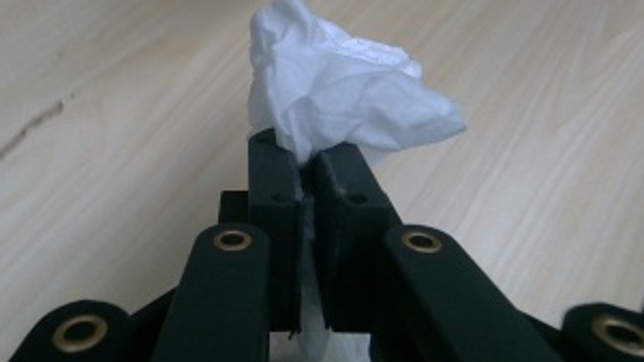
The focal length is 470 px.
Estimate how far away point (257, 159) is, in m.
0.095
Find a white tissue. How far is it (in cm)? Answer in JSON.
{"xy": [341, 93], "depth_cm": 10.7}
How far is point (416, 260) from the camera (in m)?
0.068
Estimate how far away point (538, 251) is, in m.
0.213
